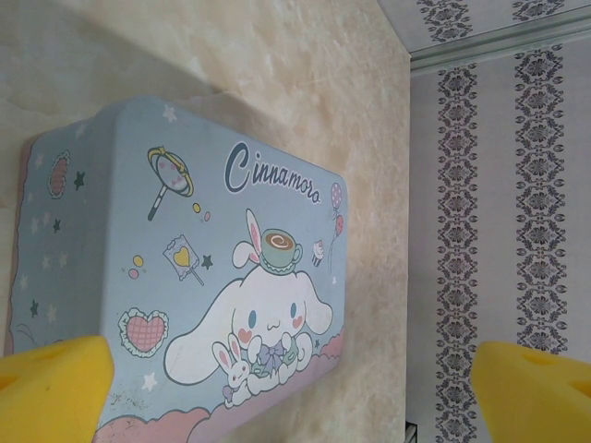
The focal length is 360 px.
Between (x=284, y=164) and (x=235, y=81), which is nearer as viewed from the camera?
(x=284, y=164)

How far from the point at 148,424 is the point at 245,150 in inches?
4.37

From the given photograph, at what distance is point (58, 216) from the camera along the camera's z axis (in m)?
0.130

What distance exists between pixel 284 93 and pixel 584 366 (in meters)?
0.296

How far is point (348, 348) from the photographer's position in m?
0.436

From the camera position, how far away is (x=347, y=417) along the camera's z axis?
43.2cm

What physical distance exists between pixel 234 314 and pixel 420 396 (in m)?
0.679

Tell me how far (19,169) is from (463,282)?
69.9 cm

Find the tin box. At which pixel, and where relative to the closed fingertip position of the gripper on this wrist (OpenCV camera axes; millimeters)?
(185, 277), offset (-39, -15, 40)

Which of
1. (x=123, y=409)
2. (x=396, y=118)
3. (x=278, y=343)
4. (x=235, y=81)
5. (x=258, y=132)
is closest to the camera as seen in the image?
(x=123, y=409)

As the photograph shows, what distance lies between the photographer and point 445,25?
2.123ft

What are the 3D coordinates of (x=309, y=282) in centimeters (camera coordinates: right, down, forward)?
(1.2, 3.3, 20.9)

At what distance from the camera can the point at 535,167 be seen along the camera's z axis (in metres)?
0.631

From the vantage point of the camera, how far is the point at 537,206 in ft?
2.050

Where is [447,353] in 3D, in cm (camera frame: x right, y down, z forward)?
(29.9, 24.3, 68.2)

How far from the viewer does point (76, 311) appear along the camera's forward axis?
11.7 cm

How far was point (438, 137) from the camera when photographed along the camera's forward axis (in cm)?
72.3

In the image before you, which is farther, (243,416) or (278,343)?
(278,343)
